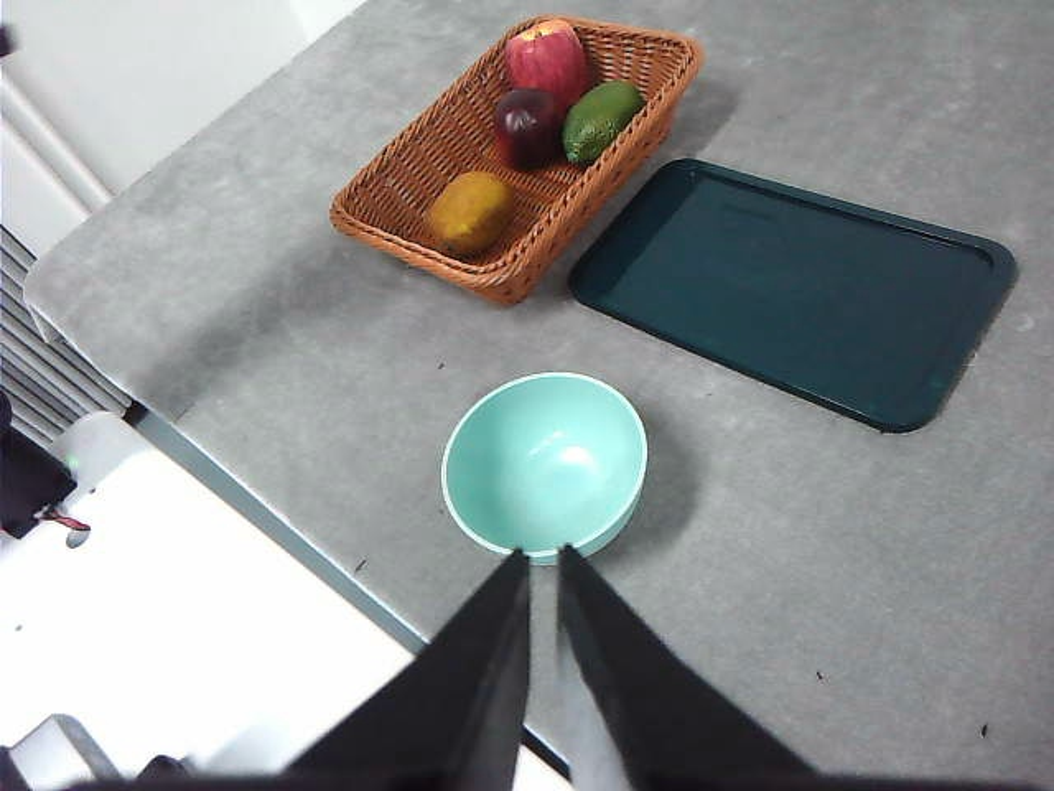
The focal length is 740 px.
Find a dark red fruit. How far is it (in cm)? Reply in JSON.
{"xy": [527, 124], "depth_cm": 59.3}
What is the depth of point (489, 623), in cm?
9.4
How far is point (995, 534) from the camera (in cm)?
39.3
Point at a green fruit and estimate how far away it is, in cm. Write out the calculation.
Pixel: (600, 119)
Opposite edges: (565, 155), (629, 82)
Apparent size = sqrt((629 - 565)^2 + (155 - 82)^2) = 97 px
Physical size ≈ 7.7 cm
Distance = focal length * physical size / apparent size = 740 * 7.7 / 97 = 58.7 cm
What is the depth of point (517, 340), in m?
0.545
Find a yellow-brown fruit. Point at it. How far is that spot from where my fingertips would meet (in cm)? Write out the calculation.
Where the fingertips would meet: pixel (546, 571), depth ≈ 12.3 cm
Yellow-brown fruit: pixel (468, 211), depth ≈ 55.7 cm
Forward = object depth - fingertip depth = 55.7 - 12.3 = 43.4 cm
Right of the fingertips ≈ -5.5 cm
Down from the fingertips ≈ -16.6 cm
Total distance = sqrt(forward^2 + right^2 + down^2) = sqrt(43.4^2 + (-5.5)^2 + (-16.6)^2) = 46.8 cm
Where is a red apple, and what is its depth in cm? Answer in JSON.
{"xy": [549, 58], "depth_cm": 61.6}
